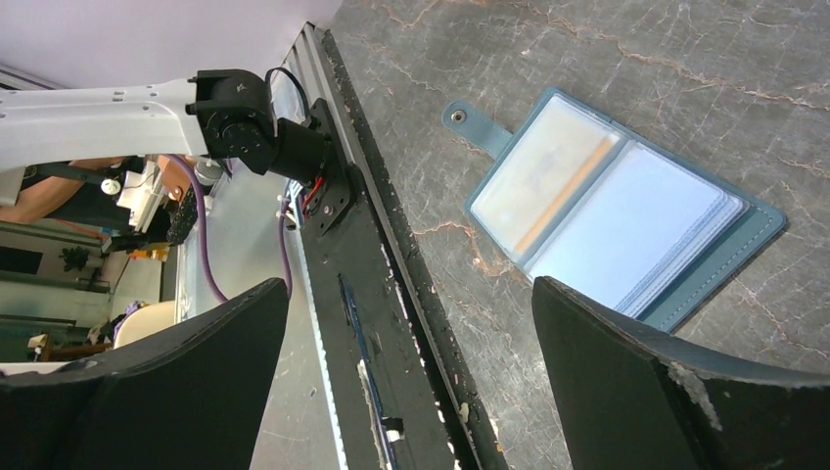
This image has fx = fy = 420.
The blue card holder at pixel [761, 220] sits 15.9 cm from the gripper's fingertips.
